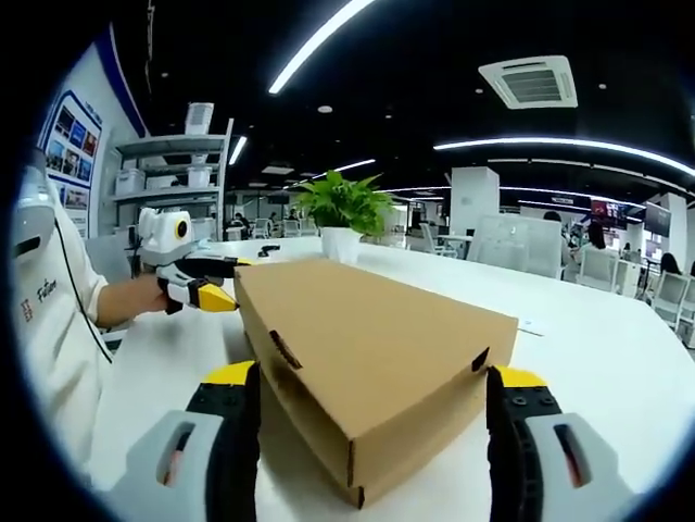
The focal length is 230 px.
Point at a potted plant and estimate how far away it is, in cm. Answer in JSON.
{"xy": [345, 209], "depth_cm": 75.7}
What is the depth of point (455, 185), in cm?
486.7
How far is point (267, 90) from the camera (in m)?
2.045
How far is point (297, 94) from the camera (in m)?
2.326
